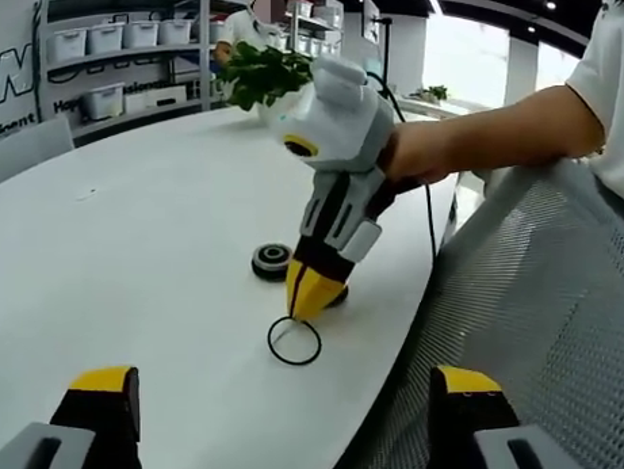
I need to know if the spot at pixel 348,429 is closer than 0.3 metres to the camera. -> yes
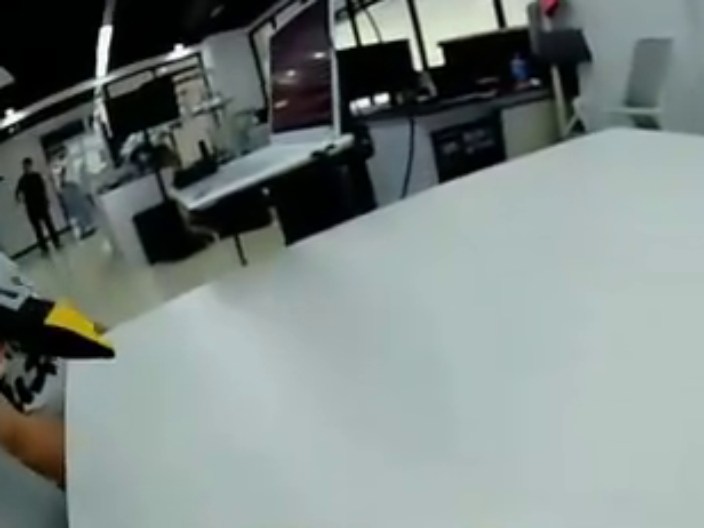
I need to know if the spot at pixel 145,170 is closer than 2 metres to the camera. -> no
